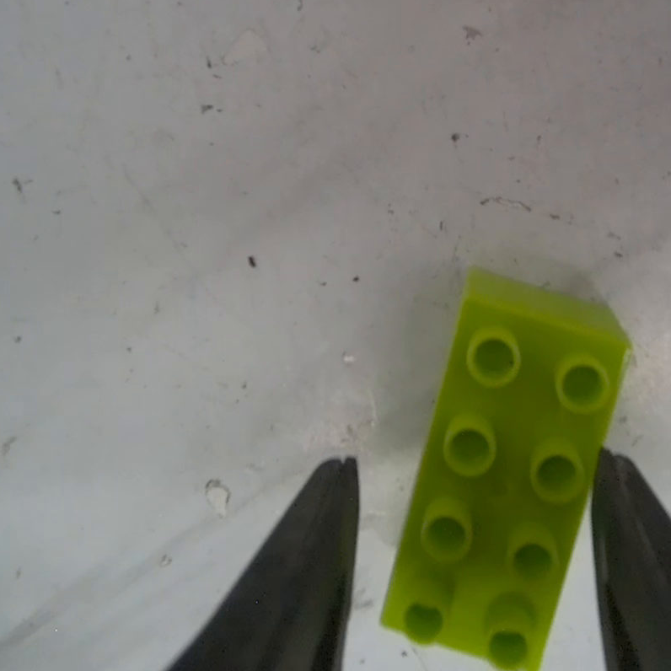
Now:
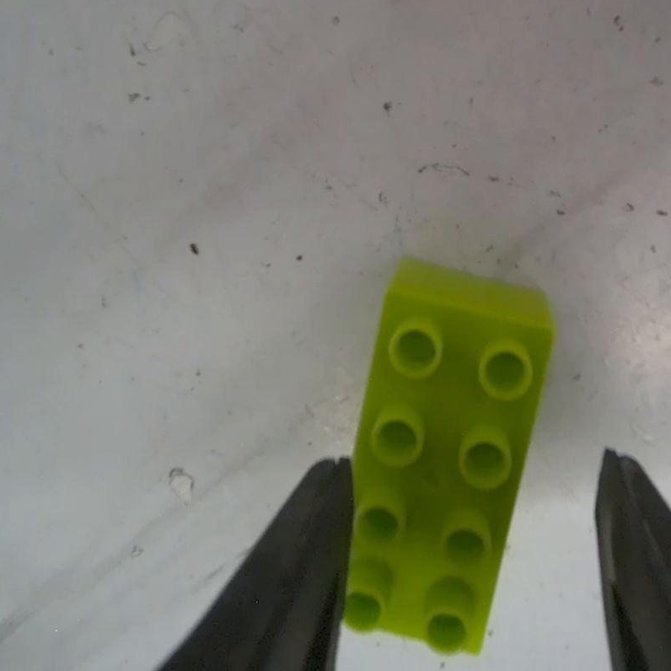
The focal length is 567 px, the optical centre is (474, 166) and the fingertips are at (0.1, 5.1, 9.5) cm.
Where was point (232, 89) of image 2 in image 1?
[304, 108]
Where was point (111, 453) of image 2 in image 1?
[150, 458]
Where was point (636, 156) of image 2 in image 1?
out of view
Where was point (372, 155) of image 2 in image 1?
[436, 183]
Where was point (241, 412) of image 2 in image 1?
[284, 428]
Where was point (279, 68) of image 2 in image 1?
[352, 91]
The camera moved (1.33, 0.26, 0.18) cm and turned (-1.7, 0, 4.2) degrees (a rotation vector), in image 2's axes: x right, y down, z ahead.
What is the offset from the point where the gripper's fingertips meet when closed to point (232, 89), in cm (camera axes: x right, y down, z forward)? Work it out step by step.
Same point in image 1: (304, 108)
Lens distortion: small
With the camera's turn undone = (304, 108) rotated by (1.7, 0, -4.2) degrees = (299, 104)
Disparity in x = 299 − 232 = 67 px
Pixels from centre = 299 − 474 = -175 px
Depth = (focal length × move right − pixels from centre × move ahead) / disparity = (567 × 1.33 − (-175) × 0.18) / 67 = (754.11 − (-31.5)) / 67 = 785.61 / 67 = 11.7 cm
Right of the camera = (x − centre x) × depth / focal length = (232 − 474) × 11.7 / 567 = -5.0 cm
Down from the camera = (y − centre y) × depth / focal length = (89 − 166) × 11.7 / 567 = -1.6 cm
From the fingertips = (right, down, depth) − fingertips = (-5.0, -1.6, 11.7) − (0.1, 5.1, 9.5) = (-5.1, -6.7, 2.2) cm
Is that point where the fingertips would close? no
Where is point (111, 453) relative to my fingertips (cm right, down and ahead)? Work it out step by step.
Same point in image 1: (150, 458)
Lens distortion: small
With the camera's turn undone = (150, 458) rotated by (1.7, 0, -4.2) degrees = (176, 459)
Disparity in x = 176 − 111 = 65 px
Pixels from centre = 176 − 474 = -298 px
Depth = (focal length × move right − pixels from centre × move ahead) / disparity = (567 × 1.33 − (-298) × 0.18) / 65 = (754.11 − (-53.64)) / 65 = 807.75 / 65 = 12.4 cm
Right of the camera ≈ -7.9 cm
Down from the camera ≈ 5.9 cm
From the fingertips = (right, down, depth) − fingertips = (-7.9, 5.9, 12.4) − (0.1, 5.1, 9.5) = (-8.0, 0.8, 2.9) cm
Is that point where the fingertips would close? no
